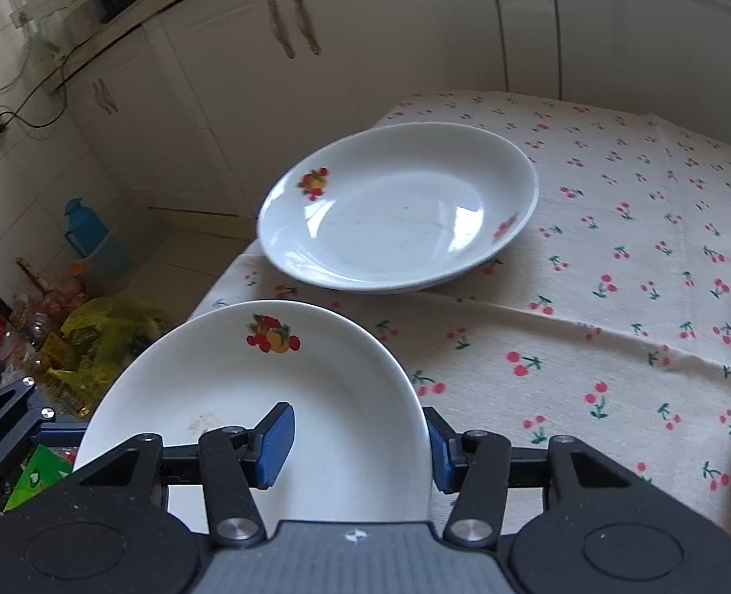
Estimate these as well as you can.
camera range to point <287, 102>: 77.0 cm.
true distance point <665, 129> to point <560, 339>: 29.0 cm.
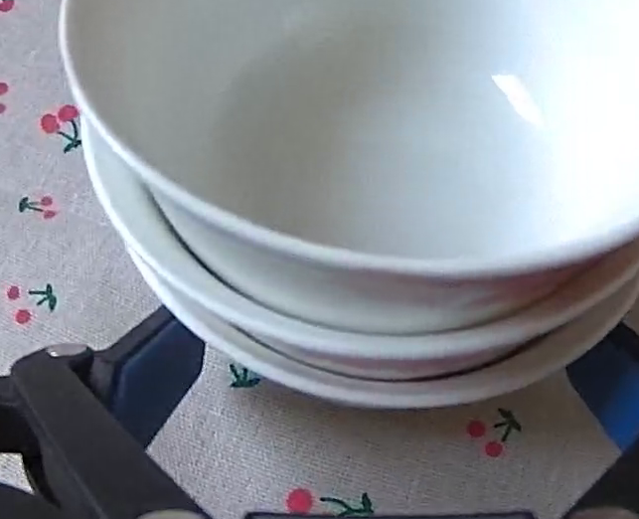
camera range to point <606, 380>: 11.2 cm.
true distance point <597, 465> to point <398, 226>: 8.1 cm.
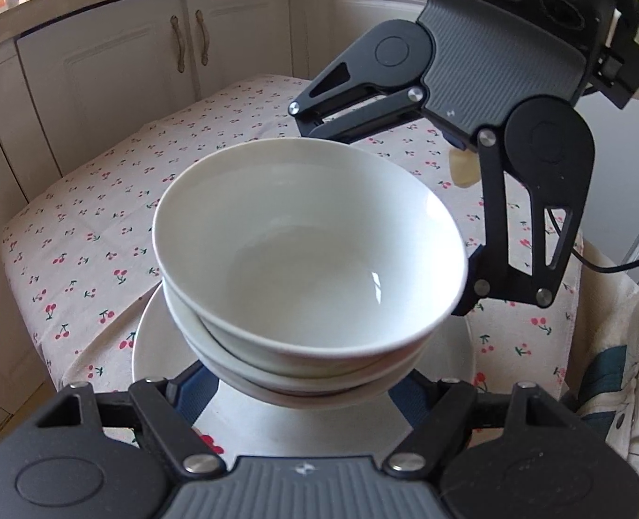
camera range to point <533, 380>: 19.2 cm.
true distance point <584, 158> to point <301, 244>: 12.5 cm.
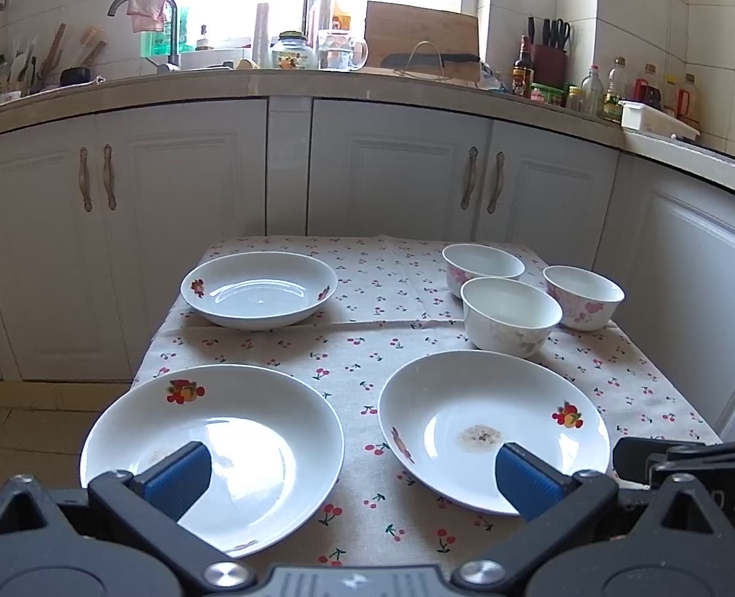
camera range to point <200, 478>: 11.9 cm.
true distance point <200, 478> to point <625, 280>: 109.8 cm.
